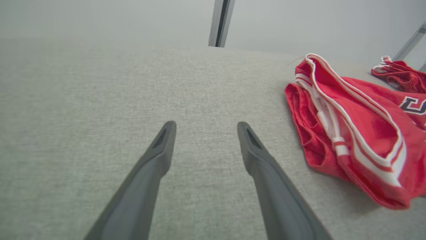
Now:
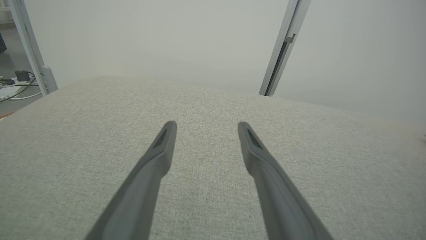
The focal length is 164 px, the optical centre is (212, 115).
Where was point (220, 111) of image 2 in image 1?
[135, 64]
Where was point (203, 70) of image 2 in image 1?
[134, 25]
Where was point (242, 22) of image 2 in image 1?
out of view
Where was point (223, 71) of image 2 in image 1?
[160, 24]
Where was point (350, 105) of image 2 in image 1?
[299, 54]
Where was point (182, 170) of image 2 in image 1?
[49, 153]
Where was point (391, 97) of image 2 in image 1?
[336, 42]
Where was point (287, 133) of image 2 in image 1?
[222, 82]
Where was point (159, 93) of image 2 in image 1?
[49, 51]
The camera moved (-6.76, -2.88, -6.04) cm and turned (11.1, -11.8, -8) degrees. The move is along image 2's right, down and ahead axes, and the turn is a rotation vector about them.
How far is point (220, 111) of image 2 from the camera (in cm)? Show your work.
Same point in image 1: (135, 64)
Lens distortion: small
Without the rotation = (135, 64) rotated by (-11.1, 11.8, 8) degrees = (180, 93)
Disparity in x = 180 - 220 = -40 px
Pixels from centre = 180 - 212 = -32 px
Depth = (focal length · move right - pixels from centre · move ahead) / disparity = (164 · (-6.76) - (-32) · (-6.04)) / (-40) = (-1108.64 - 193.28) / (-40) = -1301.92 / (-40) = 32.5 cm
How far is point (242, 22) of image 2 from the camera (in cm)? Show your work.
Same point in image 1: out of view, so can't triangulate
Estimated depth ≈ 59.5 cm
